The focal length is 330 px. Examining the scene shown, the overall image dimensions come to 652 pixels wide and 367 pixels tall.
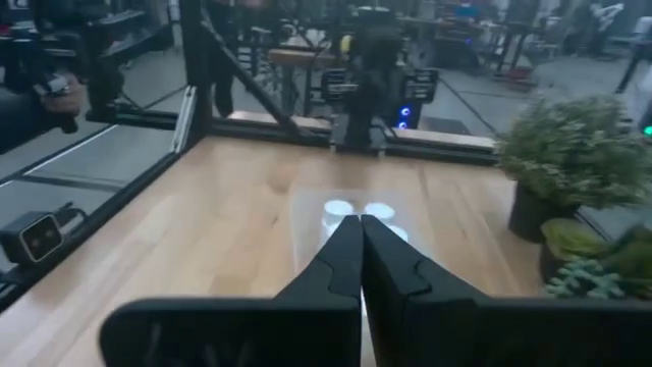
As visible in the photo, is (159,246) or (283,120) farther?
(283,120)

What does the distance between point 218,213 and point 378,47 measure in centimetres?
35.6

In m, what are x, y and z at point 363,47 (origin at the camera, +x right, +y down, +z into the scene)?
(0.060, -0.219, 0.528)

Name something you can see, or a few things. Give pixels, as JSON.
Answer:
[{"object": "bottles", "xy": [380, 210]}]

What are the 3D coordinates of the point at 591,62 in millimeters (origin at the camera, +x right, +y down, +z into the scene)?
(3199, -1465, 3949)

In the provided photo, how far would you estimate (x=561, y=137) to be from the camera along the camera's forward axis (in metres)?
0.40

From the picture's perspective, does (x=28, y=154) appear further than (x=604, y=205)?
Yes

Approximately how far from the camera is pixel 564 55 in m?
3.99

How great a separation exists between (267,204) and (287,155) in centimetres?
19.6

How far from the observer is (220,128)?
76.5 centimetres

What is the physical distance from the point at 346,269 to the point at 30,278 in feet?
1.48

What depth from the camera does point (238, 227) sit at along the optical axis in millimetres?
477

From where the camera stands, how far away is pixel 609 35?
3754 millimetres

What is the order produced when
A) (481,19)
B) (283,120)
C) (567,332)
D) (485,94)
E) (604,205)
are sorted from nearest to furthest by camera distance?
(567,332)
(604,205)
(283,120)
(481,19)
(485,94)

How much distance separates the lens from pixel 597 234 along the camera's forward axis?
38.6 cm

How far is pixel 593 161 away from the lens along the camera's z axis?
1.280ft

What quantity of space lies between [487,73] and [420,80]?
4.38 metres

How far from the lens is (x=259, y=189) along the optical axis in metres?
0.58
